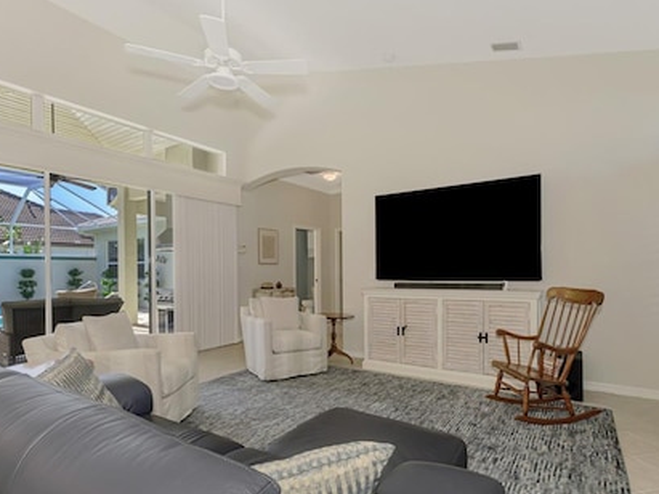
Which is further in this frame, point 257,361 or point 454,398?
point 257,361

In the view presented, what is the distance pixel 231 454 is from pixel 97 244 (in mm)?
4416

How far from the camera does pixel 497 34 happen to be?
4338mm

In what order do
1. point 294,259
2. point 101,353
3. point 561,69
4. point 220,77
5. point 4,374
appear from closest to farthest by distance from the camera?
point 4,374, point 101,353, point 220,77, point 561,69, point 294,259

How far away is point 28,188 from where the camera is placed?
4.61 m

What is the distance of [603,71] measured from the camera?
14.2 ft

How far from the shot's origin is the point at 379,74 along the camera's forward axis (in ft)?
18.4

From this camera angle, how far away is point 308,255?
9158 millimetres

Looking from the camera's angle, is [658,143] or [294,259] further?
[294,259]

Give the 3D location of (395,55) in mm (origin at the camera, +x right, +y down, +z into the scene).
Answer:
(730, -2102, 5111)

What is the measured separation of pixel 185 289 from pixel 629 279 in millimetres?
5174

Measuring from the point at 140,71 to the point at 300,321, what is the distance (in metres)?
3.54

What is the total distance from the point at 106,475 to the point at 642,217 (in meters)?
4.74

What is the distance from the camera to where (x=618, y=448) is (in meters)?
2.80

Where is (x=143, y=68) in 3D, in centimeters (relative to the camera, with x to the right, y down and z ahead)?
(-222, -212, 556)

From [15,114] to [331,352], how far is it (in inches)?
166

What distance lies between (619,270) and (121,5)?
5.83m

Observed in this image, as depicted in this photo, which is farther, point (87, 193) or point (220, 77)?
point (87, 193)

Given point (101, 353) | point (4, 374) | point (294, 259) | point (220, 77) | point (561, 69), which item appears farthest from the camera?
point (294, 259)

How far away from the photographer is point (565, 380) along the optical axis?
334 centimetres

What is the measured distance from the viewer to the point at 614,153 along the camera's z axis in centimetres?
427

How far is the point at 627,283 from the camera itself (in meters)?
4.16

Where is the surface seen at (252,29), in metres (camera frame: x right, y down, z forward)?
(-0.86, -2.42, 5.22)
